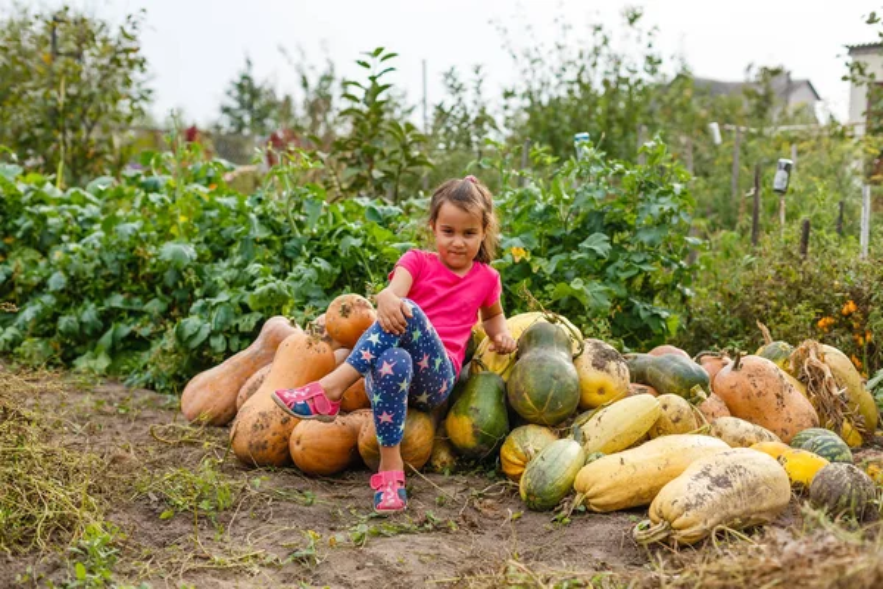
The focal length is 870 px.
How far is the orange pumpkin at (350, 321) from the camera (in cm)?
392.8
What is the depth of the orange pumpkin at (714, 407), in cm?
385.5
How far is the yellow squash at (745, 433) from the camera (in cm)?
354.3
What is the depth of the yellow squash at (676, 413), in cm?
353.3
